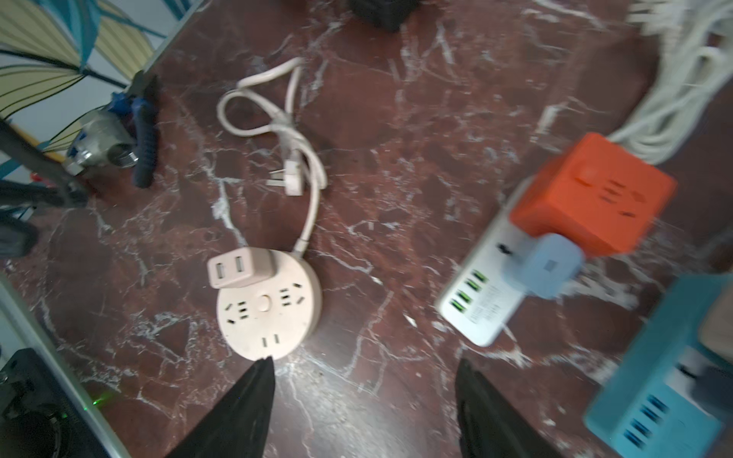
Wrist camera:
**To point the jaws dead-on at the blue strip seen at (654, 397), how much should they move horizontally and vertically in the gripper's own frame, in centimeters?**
Right: 22.6 cm; down: 11.2 cm

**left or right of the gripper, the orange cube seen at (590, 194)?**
Right

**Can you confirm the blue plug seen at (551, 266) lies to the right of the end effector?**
Yes

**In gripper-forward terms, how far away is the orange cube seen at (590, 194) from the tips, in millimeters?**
Roughly 100 mm

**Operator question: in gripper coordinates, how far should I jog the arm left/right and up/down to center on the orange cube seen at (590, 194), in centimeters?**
Right: 15.2 cm; up: 2.9 cm

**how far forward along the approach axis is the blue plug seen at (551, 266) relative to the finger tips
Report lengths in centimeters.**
Roughly 9.1 cm

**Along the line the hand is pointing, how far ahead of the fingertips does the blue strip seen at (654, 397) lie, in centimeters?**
Roughly 6.2 cm

